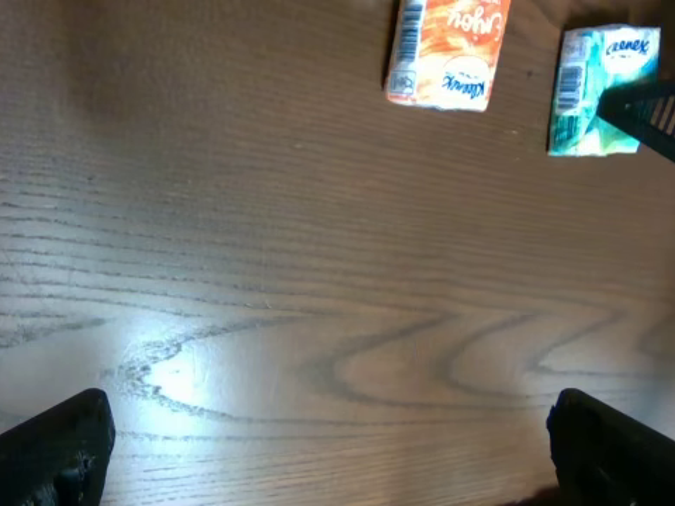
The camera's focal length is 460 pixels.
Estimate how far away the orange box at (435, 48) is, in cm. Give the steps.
Physical size ≈ 5.2 cm
Edges: (395, 40), (496, 60)
Size in the image = √((496 - 395)² + (60 - 40)²) = 103 px
Depth = focal length · physical size / size in the image = 460 · 5.2 / 103 = 23.2 cm
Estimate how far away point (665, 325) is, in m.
0.457
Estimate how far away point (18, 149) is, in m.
0.193
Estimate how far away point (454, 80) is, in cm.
22.9
